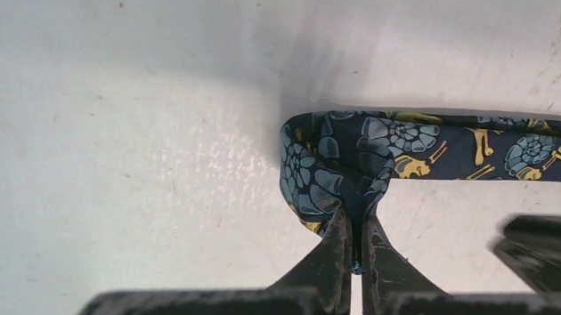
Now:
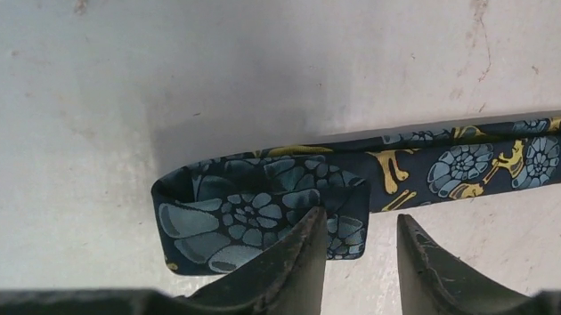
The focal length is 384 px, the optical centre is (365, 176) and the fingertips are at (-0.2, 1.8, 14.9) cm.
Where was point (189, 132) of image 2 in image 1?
[345, 85]
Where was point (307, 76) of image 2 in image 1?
[437, 56]
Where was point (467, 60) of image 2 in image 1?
[548, 65]
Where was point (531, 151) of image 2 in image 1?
out of view
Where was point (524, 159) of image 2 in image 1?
out of view
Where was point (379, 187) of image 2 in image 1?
[470, 158]
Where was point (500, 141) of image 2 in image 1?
out of view
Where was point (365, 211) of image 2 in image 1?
[454, 175]
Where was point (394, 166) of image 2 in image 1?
[485, 143]
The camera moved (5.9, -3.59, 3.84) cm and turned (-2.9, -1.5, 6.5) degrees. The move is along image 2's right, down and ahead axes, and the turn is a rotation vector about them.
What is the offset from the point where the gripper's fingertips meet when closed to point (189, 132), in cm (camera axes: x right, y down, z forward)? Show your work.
Match in image 1: (345, 85)
Lens distortion: small
Without the rotation = (345, 85) rotated by (2.9, 1.5, -6.5) degrees = (343, 67)
Disparity in x = 343 - 189 = 154 px
Pixels from centre = 343 - 365 = -22 px
Depth = (focal length * move right - pixels from centre * move ahead) / disparity = (384 * 5.9 - (-22) * 3.84) / 154 = (2265.6 - (-84.48)) / 154 = 2350.08 / 154 = 15.3 cm
Right of the camera = (x - centre x) * depth / focal length = (189 - 365) * 15.3 / 384 = -7.0 cm
Down from the camera = (y - centre y) * depth / focal length = (132 - 176) * 15.3 / 384 = -1.8 cm
From the fingertips = (right, down, depth) - fingertips = (-7.0, -1.8, 15.3) - (-0.2, 1.8, 14.9) = (-6.8, -3.6, 0.4) cm
Would the fingertips close on that exact spot? no
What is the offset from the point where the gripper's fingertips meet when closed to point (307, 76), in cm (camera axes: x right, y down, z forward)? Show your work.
Match in image 1: (437, 56)
Lens distortion: small
Without the rotation = (437, 56) rotated by (2.9, 1.5, -6.5) degrees = (433, 26)
Disparity in x = 433 - 307 = 126 px
Pixels from centre = 433 - 365 = 68 px
Depth = (focal length * move right - pixels from centre * move ahead) / disparity = (384 * 5.9 - 68 * 3.84) / 126 = (2265.6 - 261.12) / 126 = 2004.48 / 126 = 15.9 cm
Right of the camera = (x - centre x) * depth / focal length = (307 - 365) * 15.9 / 384 = -2.4 cm
Down from the camera = (y - centre y) * depth / focal length = (76 - 176) * 15.9 / 384 = -4.1 cm
From the fingertips = (right, down, depth) - fingertips = (-2.4, -4.1, 15.9) - (-0.2, 1.8, 14.9) = (-2.2, -5.9, 1.0) cm
Would the fingertips close on that exact spot? no
